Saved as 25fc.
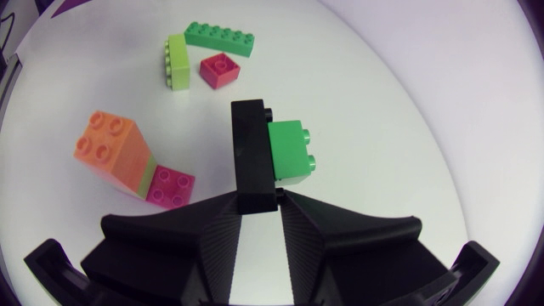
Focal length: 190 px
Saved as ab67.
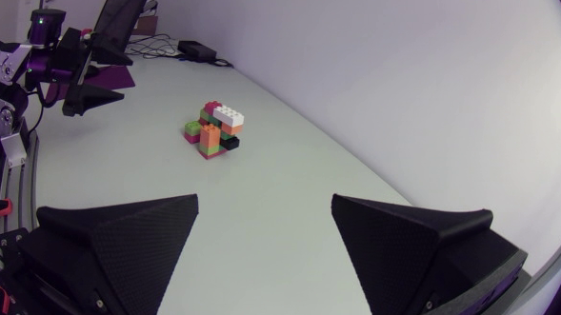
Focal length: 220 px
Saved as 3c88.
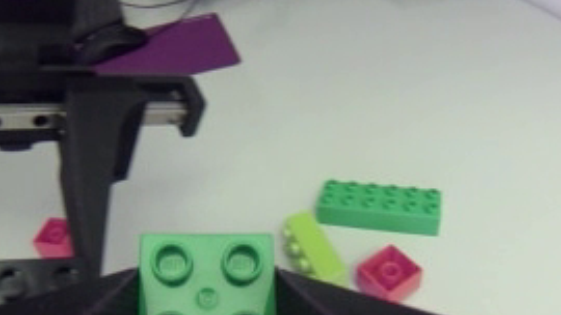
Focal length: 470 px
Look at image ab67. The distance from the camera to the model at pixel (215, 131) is 44 cm.
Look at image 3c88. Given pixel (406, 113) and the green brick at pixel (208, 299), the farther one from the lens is pixel (406, 113).
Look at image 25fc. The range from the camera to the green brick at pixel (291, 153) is 12 cm.
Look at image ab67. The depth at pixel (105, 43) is 24 cm.
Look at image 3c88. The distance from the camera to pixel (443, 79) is 53 cm.
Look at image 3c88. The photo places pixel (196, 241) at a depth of 11 cm.
